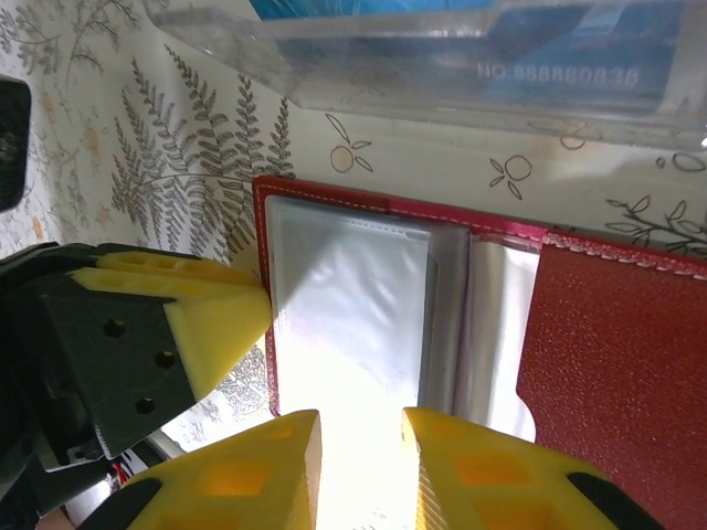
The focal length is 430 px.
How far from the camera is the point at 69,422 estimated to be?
0.144 meters

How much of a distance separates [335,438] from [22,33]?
29.4 cm

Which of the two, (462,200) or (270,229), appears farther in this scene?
(270,229)

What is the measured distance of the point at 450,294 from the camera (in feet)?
0.357

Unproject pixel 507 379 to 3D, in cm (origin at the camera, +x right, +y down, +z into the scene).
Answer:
(3.8, 2.9, 10.7)

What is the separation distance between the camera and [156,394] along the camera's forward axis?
0.452 ft

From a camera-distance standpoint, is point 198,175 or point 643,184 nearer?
point 643,184

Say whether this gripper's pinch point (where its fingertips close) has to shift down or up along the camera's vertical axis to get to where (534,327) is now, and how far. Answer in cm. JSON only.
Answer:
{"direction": "up", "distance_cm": 2.1}

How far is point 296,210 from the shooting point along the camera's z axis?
12.9 centimetres

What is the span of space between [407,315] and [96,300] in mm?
90

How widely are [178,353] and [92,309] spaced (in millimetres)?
28

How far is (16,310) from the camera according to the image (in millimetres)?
123

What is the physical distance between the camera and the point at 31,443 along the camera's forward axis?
0.139 m

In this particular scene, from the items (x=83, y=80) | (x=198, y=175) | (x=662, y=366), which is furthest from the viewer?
(x=83, y=80)

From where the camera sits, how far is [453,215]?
0.356 ft

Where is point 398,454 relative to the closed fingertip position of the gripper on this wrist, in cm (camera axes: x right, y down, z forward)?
(1.2, 2.5, 4.4)

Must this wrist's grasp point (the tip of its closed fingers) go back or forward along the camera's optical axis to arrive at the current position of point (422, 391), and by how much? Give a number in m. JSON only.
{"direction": "forward", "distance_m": 0.026}

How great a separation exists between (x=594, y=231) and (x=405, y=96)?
0.053 metres

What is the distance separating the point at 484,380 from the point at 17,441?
0.143 m

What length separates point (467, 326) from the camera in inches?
4.48

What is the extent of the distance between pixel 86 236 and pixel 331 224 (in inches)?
9.40

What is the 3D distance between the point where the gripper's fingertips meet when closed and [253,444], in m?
0.028

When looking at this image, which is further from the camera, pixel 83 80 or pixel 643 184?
pixel 83 80

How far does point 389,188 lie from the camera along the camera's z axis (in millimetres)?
120

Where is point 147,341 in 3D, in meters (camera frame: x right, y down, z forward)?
(-0.064, 0.024, 0.132)

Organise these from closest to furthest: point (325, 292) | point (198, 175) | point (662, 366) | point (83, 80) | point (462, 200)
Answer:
1. point (662, 366)
2. point (462, 200)
3. point (325, 292)
4. point (198, 175)
5. point (83, 80)

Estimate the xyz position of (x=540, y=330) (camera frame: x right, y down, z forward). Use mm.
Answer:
(42, 15, 97)
